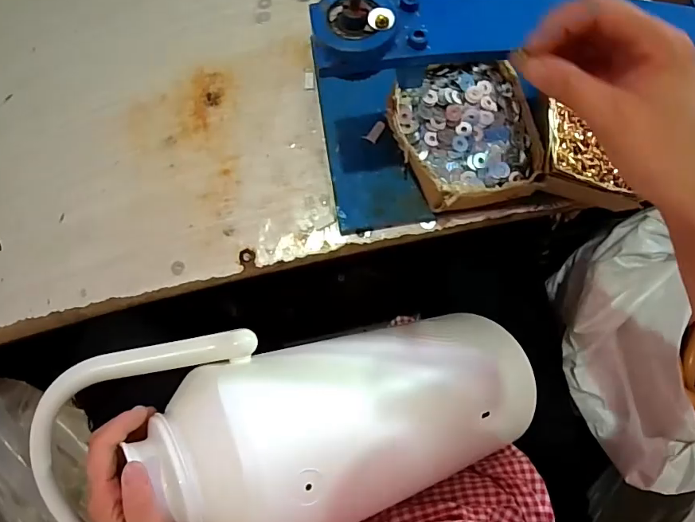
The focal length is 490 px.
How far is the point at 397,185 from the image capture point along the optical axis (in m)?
0.43

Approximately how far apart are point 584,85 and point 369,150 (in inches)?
9.55

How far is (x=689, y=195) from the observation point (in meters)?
0.21

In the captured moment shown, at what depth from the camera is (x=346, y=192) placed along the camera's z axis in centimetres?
42.7

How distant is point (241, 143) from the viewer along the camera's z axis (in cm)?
44.4

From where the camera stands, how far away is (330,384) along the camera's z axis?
0.33 meters

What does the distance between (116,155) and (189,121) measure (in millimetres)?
82

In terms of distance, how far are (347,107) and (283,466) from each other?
30.6 centimetres

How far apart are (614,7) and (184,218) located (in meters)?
0.38

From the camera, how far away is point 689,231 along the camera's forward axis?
226 millimetres

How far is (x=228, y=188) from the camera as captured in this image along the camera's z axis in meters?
0.44

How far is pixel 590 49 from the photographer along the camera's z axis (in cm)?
24.1

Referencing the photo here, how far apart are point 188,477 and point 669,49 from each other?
1.196 ft

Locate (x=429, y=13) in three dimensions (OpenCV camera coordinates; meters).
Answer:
(0.047, -0.156, 0.276)

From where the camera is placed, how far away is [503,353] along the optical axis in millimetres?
414

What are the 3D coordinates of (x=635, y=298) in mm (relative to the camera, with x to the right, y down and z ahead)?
(318, 36, 475)

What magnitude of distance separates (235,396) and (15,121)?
16.70 inches

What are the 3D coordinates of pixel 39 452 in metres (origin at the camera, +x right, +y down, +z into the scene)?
(-0.252, 0.143, 0.314)
